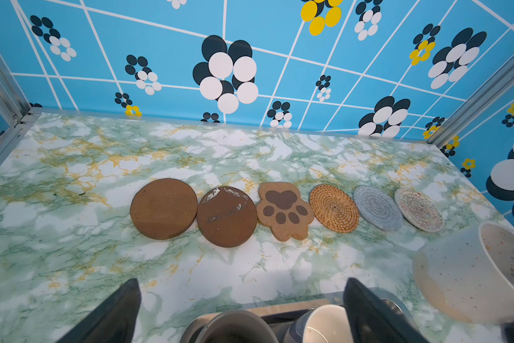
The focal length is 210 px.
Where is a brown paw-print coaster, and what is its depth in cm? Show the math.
Location: (284, 210)
Edges: (285, 182), (285, 241)
Span in the image = 241 - 182 = 59 px
Actual span ≈ 12.0 cm
Depth = focal length × actual span / span in the image = 210 × 12.0 / 59 = 42.7 cm
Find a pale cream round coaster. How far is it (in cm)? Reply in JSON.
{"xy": [418, 210], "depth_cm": 47.0}
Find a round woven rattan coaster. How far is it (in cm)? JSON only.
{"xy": [333, 207], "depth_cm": 43.2}
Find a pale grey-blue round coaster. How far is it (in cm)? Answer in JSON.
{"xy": [376, 207], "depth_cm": 45.3}
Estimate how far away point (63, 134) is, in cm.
42.9
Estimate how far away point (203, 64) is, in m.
0.47
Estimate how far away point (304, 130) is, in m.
0.64
